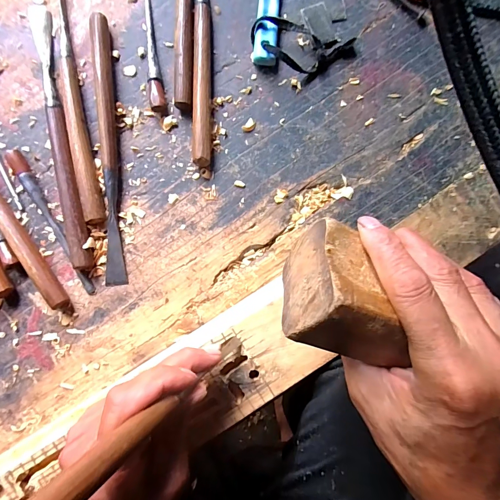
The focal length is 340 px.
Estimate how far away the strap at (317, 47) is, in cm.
33.6
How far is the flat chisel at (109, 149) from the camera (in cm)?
32.3
